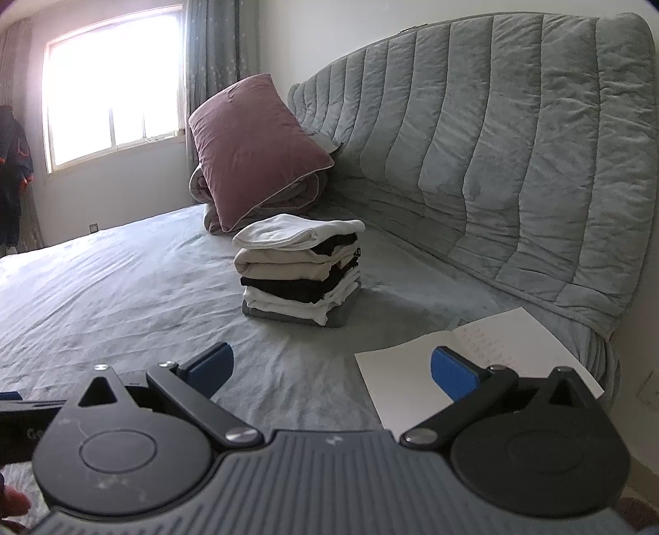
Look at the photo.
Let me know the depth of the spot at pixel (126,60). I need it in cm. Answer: roughly 170.1 cm
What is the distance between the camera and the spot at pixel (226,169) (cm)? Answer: roughly 88.3 cm
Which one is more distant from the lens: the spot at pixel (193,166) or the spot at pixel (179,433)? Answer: the spot at pixel (193,166)
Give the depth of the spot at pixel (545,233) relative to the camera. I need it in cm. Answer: roughly 44.6 cm
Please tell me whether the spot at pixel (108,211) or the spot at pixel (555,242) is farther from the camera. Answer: the spot at pixel (108,211)
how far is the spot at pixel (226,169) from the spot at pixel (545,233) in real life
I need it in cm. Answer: roughly 87.0 cm
